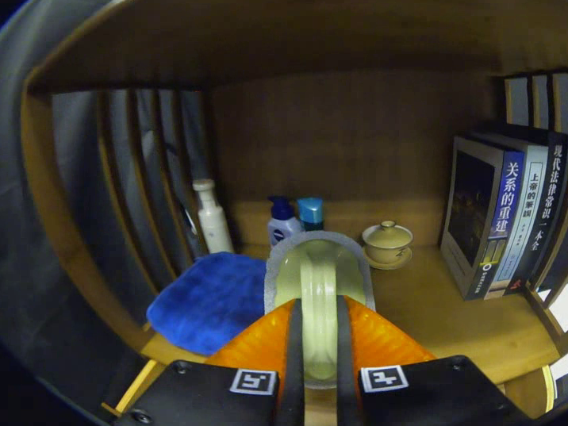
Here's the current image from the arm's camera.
**How far away does the wooden countertop at <439, 313> sit from the point where this was shot?**
The camera is 11.5 inches from the wooden countertop at <439, 313>.

**Please determine how far apart the white bottle at <213, 217> and the blue cloth at <211, 301> are.**
About 6.9 inches.

**What is the distance between the camera and the teal-capped bottle at <311, 213>?**
15.6 inches or so.

**Let me check the distance from the teal-capped bottle at <311, 213> to the wooden countertop at <439, 313>.**
Roughly 10.2 inches in a straight line.

**Check whether the distance from the camera to the white bottle at <213, 217> is below 40 inches. Return a boolean.**
true

**What's the camera depth reading for the blue cloth at <211, 301>?**
It's 12.3 inches away.

**Would you say the saucer at <389, 266> sits under 8 inches away from the camera? Return a boolean.**
false

**Distance, the saucer at <389, 266> to the surface at <335, 146>?**
Roughly 10.2 inches.

